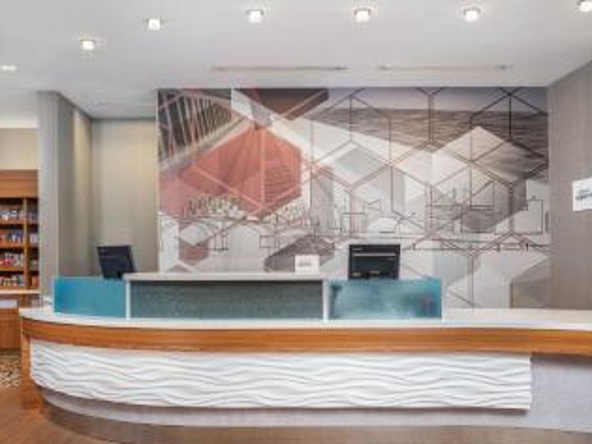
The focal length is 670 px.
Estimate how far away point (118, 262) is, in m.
5.29
